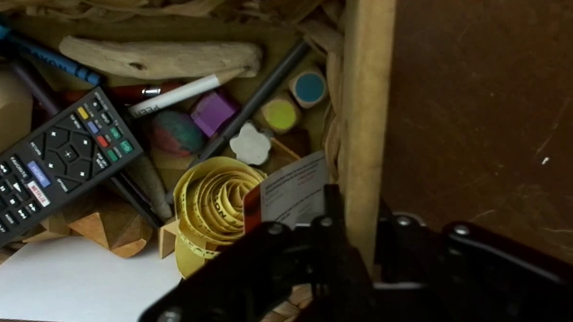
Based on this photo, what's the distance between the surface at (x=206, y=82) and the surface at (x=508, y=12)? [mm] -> 189
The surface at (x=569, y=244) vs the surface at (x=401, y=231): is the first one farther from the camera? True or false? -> True
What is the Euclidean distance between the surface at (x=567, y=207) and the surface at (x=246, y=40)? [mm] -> 235
